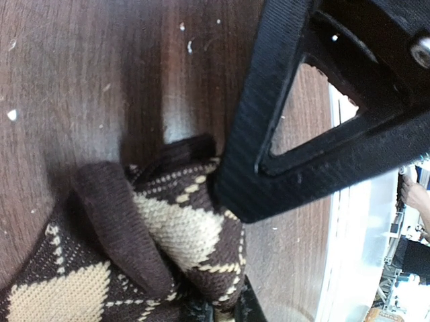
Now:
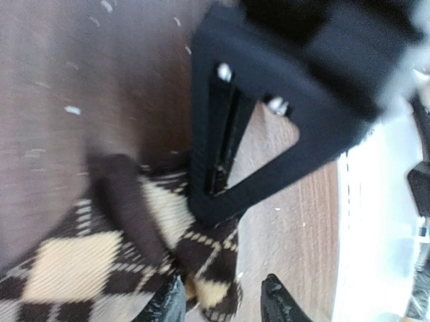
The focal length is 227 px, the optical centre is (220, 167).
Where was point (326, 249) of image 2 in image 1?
[315, 261]
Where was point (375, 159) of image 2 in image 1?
hidden
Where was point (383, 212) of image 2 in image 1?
[365, 214]
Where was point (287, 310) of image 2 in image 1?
on the gripper
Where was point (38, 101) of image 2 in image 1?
out of view
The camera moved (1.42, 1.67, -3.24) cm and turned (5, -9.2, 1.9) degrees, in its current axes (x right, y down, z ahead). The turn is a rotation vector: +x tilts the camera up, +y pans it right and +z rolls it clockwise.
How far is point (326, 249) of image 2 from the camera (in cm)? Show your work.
In image 1: (315, 261)
Lens distortion: too large to triangulate
Estimated depth ≈ 18.2 cm
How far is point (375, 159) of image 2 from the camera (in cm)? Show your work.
In image 1: hidden, so can't triangulate
Estimated depth ≈ 23.7 cm
